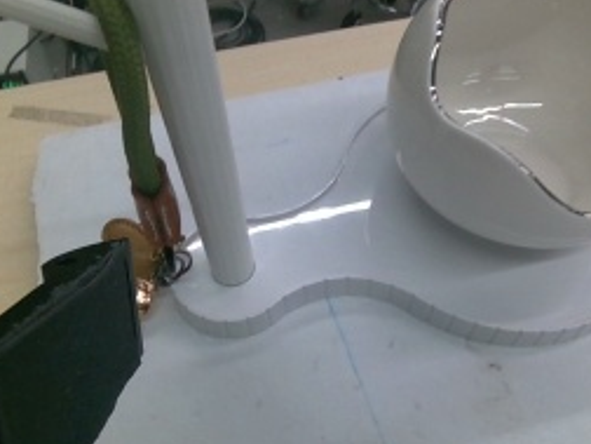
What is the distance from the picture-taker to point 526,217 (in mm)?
195

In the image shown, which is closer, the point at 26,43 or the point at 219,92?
the point at 219,92

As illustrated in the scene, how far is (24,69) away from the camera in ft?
3.910

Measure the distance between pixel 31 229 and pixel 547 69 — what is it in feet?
0.973

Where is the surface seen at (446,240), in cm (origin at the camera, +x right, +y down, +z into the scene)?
(7.6, 0.9, 25.0)

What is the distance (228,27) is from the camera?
151.6 centimetres

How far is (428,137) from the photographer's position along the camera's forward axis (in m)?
0.201

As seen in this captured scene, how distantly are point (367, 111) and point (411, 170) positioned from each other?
0.341ft

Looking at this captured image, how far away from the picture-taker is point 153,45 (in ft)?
0.453

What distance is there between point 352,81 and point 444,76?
0.319 ft

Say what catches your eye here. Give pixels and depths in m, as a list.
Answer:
- egg-shaped white bowl (547, 104): 0.262 m
- white post (191, 128): 0.161 m
- green strap (127, 92): 0.145 m

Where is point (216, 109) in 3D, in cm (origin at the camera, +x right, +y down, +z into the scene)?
(-2.4, -3.5, 16.0)

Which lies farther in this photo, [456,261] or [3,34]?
[3,34]

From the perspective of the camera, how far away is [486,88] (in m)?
0.264

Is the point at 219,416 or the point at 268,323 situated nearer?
the point at 219,416

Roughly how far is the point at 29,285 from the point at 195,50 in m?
0.193

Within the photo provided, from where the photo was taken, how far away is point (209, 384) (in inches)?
8.84

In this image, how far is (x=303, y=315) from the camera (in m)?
0.243
